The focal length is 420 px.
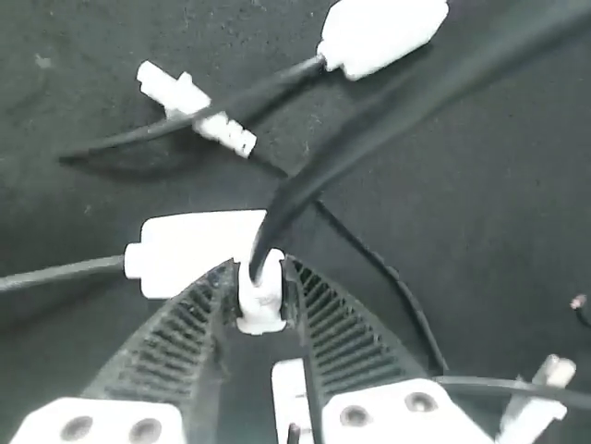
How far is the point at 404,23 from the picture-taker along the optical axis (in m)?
0.180

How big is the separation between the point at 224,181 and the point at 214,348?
98mm

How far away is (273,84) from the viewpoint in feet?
0.594

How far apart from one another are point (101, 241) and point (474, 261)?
160mm

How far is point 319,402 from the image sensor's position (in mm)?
80

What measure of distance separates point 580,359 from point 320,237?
126mm

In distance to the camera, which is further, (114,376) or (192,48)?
(192,48)

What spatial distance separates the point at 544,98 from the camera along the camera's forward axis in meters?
0.204

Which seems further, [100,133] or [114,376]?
[100,133]

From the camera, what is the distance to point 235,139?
0.176 m

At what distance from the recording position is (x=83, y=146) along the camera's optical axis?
6.97 inches

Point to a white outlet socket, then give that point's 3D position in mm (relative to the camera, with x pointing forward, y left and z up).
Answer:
(185, 251), at (150, 38, -13)

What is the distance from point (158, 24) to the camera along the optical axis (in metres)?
0.191

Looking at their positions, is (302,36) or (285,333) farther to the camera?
(302,36)

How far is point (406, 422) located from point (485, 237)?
0.447 ft

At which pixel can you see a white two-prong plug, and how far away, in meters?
[261, 305], 0.122 meters

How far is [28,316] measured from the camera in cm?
16.5

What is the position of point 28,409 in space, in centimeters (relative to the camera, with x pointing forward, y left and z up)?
(15.9, 10.0, -7.4)

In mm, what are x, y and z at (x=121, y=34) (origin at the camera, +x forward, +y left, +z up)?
(189, 76, 81)
